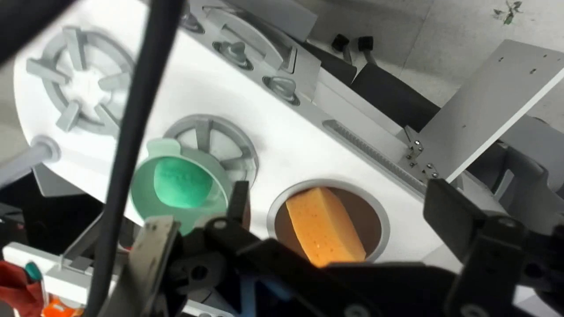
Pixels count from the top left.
* **depth difference (the spot at pixel (507, 66) farther than the round sink at (385, 220)) (millimeters):** 88
* **the green plushie at (181, 180) distance to camera (millimeters):** 338
* **greater camera distance (the spot at pixel (262, 87), the spot at pixel (472, 293)):** spot at pixel (262, 87)
* **depth separation the spot at pixel (254, 59) to the spot at pixel (551, 20) (millimeters):** 619
* **range the green plushie at (181, 180) to the round sink at (385, 220) (millimeters):** 259
* **the spot at pixel (261, 64) depth (millimeters):** 419
* **real distance the spot at pixel (507, 66) to the spot at pixel (472, 293) (millimeters):** 558
